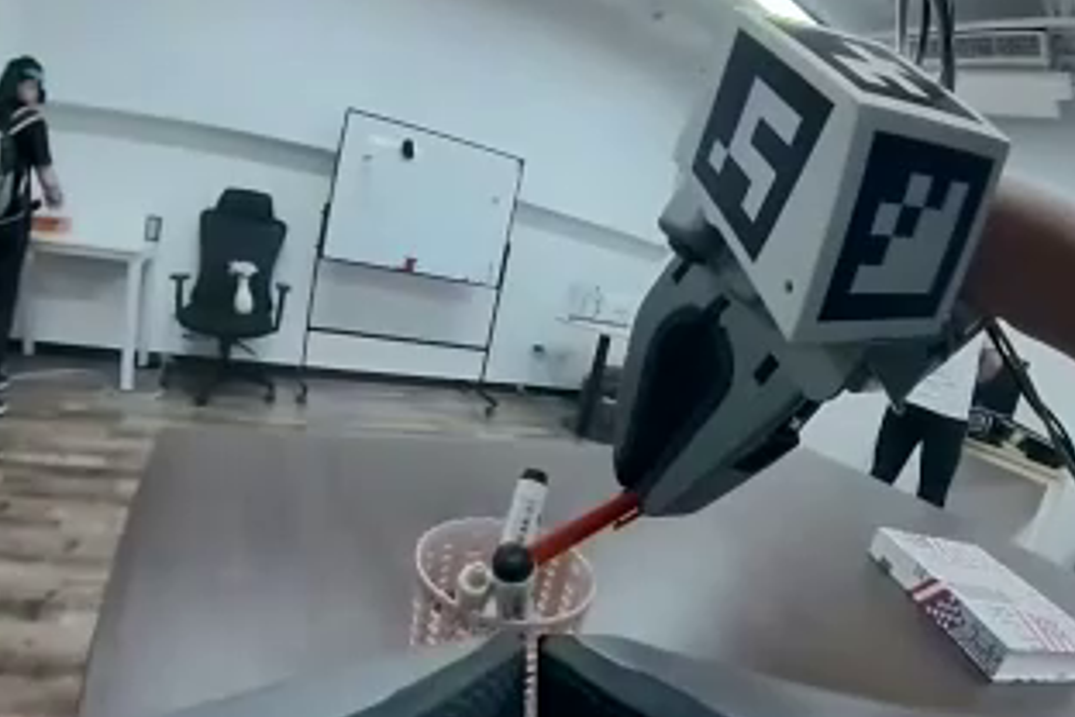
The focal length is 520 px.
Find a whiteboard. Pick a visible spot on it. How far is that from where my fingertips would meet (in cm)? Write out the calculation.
Where the fingertips would meet: at (566, 619), depth ≈ 11.0 cm
Whiteboard: at (425, 201), depth ≈ 309.7 cm
Forward = object depth - fingertip depth = 309.7 - 11.0 = 298.7 cm
Right of the fingertips ≈ -66.1 cm
Down from the fingertips ≈ -116.4 cm
Distance = √(forward² + right² + down²) = √(298.7² + (-66.1)² + (-116.4)²) = 327.3 cm
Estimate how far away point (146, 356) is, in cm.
271.5
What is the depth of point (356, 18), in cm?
269.3
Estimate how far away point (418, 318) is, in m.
3.43
